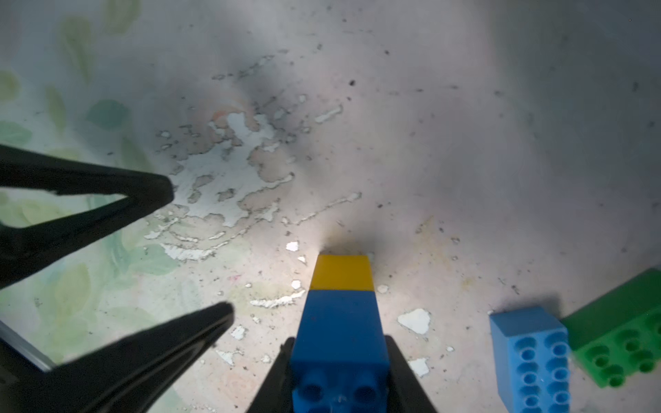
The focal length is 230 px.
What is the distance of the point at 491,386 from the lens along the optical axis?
0.163 m

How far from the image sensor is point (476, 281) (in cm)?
14.5

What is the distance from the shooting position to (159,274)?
16.0cm

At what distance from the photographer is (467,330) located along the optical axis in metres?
0.154

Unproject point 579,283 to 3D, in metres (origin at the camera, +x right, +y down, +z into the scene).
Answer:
(0.149, 0.039, 0.141)

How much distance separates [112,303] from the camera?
16.9 cm

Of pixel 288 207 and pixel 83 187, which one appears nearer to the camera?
pixel 83 187

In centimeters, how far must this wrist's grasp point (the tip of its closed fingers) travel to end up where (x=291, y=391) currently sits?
2.4

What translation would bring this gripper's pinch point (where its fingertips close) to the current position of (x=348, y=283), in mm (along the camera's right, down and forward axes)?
(7, -19, 20)

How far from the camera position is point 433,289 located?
0.149 metres

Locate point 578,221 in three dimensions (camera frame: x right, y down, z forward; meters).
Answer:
(0.139, 0.004, 0.132)

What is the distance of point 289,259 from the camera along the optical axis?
0.151m

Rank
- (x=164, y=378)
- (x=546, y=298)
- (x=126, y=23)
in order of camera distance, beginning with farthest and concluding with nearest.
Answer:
(x=546, y=298)
(x=126, y=23)
(x=164, y=378)

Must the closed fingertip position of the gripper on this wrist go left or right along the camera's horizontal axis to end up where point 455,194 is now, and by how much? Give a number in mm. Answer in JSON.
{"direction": "right", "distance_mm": 69}

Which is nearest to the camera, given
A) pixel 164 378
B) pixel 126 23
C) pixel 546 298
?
pixel 164 378

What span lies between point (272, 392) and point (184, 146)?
0.132 m

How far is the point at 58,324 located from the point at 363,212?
0.803ft

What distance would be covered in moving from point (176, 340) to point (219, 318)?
1.5cm

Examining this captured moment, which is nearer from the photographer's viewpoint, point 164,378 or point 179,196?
point 164,378

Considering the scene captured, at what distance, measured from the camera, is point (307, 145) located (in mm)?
133

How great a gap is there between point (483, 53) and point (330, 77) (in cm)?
7.7

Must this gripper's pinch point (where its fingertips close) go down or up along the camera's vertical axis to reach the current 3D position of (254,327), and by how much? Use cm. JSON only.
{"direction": "down", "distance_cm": 2.5}

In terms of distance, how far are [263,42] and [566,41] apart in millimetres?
149

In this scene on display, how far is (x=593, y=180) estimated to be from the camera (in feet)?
0.414

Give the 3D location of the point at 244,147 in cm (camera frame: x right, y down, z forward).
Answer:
(-5.2, -3.6, 13.5)

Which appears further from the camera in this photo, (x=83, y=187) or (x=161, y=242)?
(x=161, y=242)

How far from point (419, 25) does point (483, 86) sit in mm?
43
